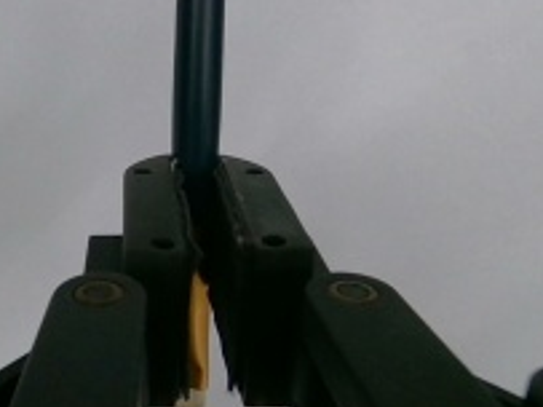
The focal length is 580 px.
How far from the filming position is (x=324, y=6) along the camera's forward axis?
17.0cm

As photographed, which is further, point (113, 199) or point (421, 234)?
point (421, 234)

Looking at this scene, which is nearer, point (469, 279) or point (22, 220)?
point (22, 220)

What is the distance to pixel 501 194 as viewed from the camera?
0.646 feet

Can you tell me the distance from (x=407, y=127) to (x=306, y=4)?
0.048m

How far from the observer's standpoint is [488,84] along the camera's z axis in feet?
0.617

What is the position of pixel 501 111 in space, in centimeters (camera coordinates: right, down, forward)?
(6.7, -2.8, 19.1)

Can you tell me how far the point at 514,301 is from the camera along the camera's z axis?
0.207 metres

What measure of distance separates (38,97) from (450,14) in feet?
0.395

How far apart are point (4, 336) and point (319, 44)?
126 mm

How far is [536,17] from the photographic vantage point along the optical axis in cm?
18.8

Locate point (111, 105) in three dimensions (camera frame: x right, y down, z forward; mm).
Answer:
(-45, -28, 158)

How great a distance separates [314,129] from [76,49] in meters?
0.072

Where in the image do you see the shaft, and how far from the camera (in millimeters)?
[199,20], 86 millimeters

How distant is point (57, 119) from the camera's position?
15.5 cm

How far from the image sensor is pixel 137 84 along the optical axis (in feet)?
0.522

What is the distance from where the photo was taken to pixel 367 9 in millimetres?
173
